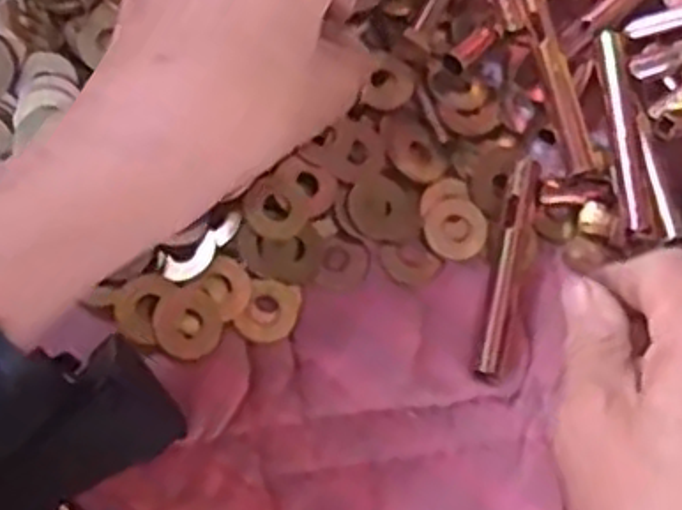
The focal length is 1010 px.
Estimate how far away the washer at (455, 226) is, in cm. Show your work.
Edges: (422, 228), (488, 228)
True span: about 2.5 cm
Span in pixels = 488 - 422 = 66 px
Depth = focal length * true span / span in pixels = 1010 * 2.5 / 66 = 38.3 cm
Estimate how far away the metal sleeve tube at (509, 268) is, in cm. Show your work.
Edges: (531, 155), (484, 380)
True span: about 8.6 cm
Span in pixels = sqrt((531 - 484)^2 + (380 - 155)^2) = 230 px
Depth = focal length * true span / span in pixels = 1010 * 8.6 / 230 = 37.8 cm
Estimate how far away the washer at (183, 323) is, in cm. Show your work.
Edges: (188, 285), (188, 361)
True span: about 2.7 cm
Span in pixels = 361 - 285 = 76 px
Depth = focal length * true span / span in pixels = 1010 * 2.7 / 76 = 35.9 cm
